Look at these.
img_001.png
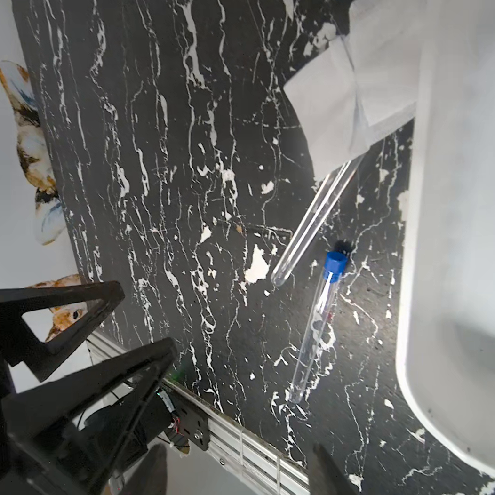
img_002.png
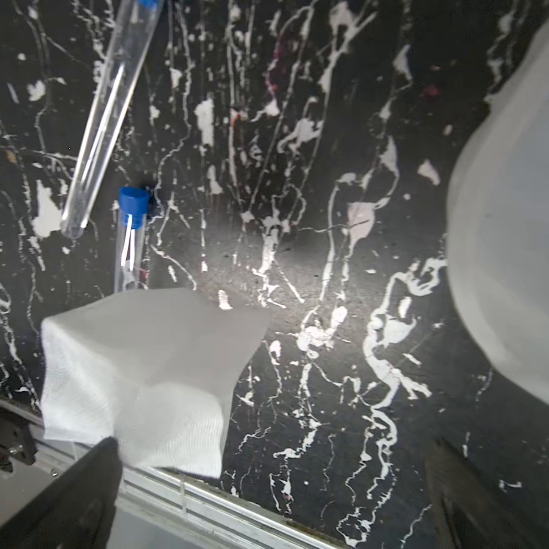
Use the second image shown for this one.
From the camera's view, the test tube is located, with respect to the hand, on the left.
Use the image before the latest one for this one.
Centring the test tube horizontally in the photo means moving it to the left.
